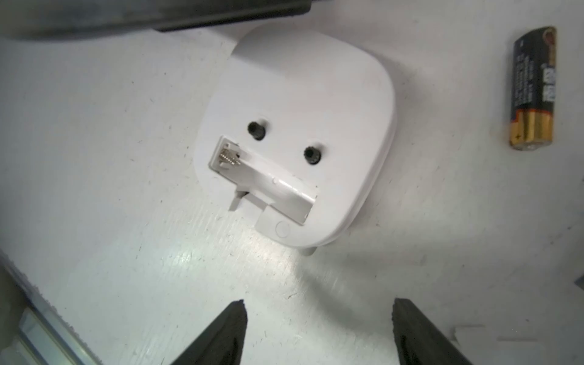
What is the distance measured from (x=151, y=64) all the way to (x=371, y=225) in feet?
0.675

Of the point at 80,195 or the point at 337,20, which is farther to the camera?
the point at 80,195

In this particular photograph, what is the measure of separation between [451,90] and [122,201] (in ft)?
0.795

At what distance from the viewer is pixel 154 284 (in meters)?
0.154

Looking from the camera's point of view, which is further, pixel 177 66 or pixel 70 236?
pixel 70 236

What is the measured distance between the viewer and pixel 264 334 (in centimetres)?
13.0

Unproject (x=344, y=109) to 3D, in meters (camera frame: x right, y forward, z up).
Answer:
(0.017, 0.091, 0.034)

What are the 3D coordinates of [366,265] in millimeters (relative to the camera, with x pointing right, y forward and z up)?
(34, 116, -40)

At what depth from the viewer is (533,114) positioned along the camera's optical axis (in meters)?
0.091

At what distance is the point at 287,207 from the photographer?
9.6 centimetres

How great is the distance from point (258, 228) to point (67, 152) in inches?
8.65

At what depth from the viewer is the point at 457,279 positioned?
10.4 cm

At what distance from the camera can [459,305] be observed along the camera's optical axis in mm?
104

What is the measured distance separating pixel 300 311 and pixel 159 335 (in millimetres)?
113

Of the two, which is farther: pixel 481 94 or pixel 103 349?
pixel 103 349

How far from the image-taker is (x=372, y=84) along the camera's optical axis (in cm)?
9.0

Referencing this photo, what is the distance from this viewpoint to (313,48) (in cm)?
9.6

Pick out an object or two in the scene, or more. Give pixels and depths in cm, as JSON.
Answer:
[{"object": "white alarm", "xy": [303, 95], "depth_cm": 9.5}, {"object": "black battery", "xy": [534, 88], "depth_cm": 9.2}]
